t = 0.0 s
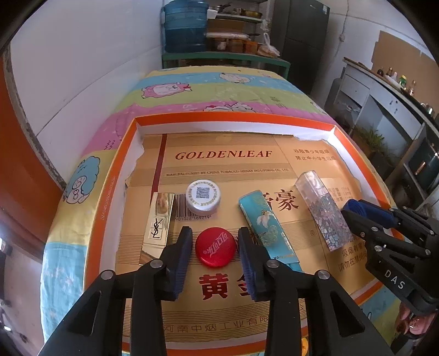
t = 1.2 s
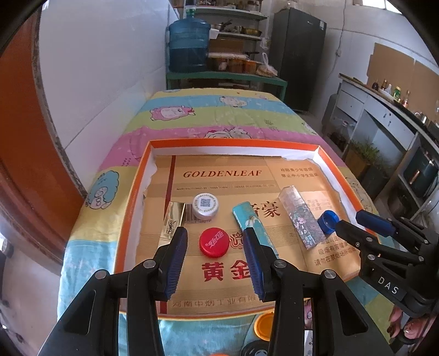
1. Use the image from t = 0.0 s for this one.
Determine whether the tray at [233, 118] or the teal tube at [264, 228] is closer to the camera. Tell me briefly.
The teal tube is closest.
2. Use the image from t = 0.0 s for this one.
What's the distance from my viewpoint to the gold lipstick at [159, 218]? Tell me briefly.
The depth is 117 millimeters.
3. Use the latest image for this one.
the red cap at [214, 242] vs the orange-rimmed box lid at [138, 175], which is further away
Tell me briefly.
The farther one is the orange-rimmed box lid.
